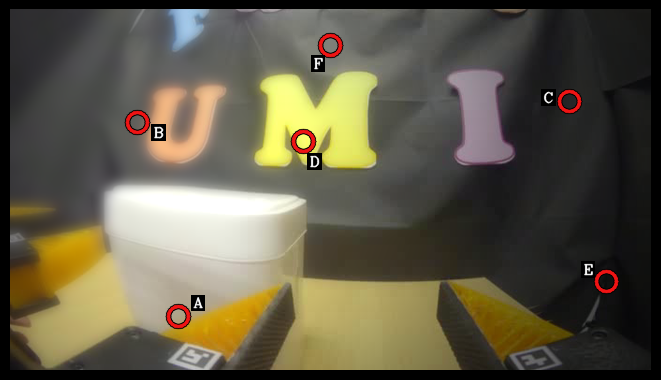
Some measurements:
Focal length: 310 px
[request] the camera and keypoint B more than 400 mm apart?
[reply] Yep.
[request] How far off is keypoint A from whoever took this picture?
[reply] About 256 mm from the camera.
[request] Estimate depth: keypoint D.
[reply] That's 851 mm.
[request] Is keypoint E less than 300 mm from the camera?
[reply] Nope.
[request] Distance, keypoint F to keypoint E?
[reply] About 1252 mm, straight-line.
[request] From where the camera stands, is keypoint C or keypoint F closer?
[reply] Keypoint C sits closer.
